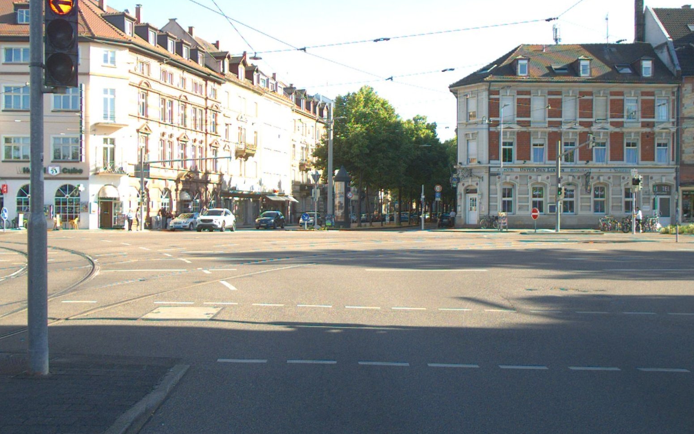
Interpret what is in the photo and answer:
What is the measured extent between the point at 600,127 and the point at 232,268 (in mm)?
47969

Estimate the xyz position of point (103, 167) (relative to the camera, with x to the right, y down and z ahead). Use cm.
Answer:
(-1932, -370, 5713)

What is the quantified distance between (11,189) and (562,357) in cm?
5695

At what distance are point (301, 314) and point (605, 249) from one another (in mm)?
17830

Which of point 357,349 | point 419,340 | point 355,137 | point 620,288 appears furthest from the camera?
point 355,137

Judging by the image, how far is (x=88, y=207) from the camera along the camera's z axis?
56.9 m

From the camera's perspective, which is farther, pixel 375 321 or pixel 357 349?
pixel 375 321

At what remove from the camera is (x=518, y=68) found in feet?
191

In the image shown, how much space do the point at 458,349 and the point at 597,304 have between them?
4754mm

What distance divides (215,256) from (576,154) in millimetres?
44447

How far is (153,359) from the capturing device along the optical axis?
22.5 feet

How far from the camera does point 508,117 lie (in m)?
58.1

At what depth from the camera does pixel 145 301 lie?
1083 centimetres

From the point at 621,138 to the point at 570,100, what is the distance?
4993 millimetres

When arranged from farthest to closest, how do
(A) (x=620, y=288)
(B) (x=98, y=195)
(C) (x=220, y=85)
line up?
1. (C) (x=220, y=85)
2. (B) (x=98, y=195)
3. (A) (x=620, y=288)

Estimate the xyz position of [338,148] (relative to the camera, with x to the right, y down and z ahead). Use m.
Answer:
(-0.81, -6.16, 68.54)

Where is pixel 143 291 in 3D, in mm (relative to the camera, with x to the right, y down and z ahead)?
(-3406, 1184, 12086)

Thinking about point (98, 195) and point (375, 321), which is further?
point (98, 195)

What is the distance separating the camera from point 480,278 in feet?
49.6

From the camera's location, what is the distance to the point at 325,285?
1332 centimetres

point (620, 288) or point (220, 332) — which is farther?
point (620, 288)

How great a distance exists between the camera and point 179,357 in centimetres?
704

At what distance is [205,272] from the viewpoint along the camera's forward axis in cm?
1530
